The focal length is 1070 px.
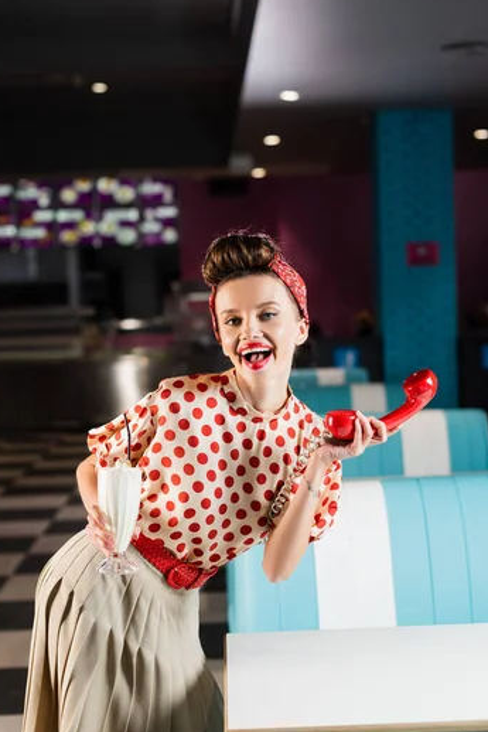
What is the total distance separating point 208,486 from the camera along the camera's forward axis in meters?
1.54

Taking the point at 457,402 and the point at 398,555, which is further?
the point at 457,402

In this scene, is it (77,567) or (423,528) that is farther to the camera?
(423,528)

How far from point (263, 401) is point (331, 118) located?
6.54 m

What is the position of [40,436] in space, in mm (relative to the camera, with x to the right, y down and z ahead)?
(-1804, 627, 9482)

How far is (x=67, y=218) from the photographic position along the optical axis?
11.8 m

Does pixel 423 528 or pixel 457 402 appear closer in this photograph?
pixel 423 528

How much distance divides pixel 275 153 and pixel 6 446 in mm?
3580

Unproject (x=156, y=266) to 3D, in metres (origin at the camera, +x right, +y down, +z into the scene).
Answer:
(-0.98, -1.10, 11.95)

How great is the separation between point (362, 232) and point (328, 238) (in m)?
0.40

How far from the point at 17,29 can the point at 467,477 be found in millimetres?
5456

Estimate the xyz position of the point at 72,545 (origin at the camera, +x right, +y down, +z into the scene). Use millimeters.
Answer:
(-266, 279, 1662)

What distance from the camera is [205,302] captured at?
31.6 feet

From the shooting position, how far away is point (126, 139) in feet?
33.7

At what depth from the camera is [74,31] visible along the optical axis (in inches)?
276

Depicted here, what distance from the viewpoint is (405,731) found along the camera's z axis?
53.8 inches

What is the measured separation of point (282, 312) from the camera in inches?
60.1

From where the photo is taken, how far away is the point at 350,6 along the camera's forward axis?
4626 millimetres

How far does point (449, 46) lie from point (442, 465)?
9.26 feet

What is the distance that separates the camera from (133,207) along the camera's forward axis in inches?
469

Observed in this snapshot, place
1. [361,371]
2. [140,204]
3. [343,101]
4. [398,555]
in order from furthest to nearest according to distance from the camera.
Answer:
[140,204]
[343,101]
[361,371]
[398,555]

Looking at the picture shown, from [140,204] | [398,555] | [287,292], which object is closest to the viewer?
[287,292]

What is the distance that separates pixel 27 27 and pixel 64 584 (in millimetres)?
5924
